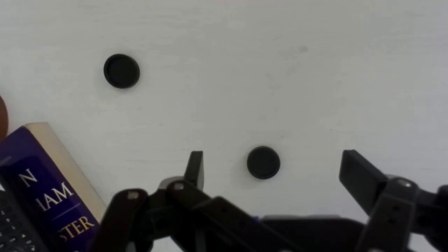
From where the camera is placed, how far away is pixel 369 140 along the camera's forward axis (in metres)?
0.24

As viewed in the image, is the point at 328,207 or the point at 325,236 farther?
the point at 328,207

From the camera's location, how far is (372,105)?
9.39 inches

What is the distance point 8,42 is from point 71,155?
12.0 centimetres

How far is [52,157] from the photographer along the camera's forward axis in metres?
0.23

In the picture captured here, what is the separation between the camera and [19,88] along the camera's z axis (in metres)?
0.25

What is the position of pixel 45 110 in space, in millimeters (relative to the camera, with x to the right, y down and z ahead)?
(-176, -16, 252)

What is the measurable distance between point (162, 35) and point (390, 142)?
0.24m

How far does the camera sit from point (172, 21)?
0.767ft

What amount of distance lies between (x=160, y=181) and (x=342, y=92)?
0.641ft

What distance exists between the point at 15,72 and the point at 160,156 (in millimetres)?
160

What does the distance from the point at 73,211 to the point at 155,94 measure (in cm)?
13.1

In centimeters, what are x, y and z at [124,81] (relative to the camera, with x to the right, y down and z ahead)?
(-9.4, -4.3, 24.0)

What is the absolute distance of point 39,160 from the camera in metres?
0.23

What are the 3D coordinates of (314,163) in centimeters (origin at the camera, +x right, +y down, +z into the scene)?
(8.6, 3.6, 25.1)

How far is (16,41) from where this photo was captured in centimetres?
24.2

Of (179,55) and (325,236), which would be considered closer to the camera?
(325,236)

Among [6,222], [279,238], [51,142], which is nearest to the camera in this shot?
[279,238]

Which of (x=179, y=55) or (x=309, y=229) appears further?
(x=179, y=55)

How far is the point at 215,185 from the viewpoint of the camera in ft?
0.85

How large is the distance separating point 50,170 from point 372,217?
0.827 ft

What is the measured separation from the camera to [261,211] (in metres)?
0.26

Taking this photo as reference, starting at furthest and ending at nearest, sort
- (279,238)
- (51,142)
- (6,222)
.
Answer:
(51,142) > (6,222) > (279,238)
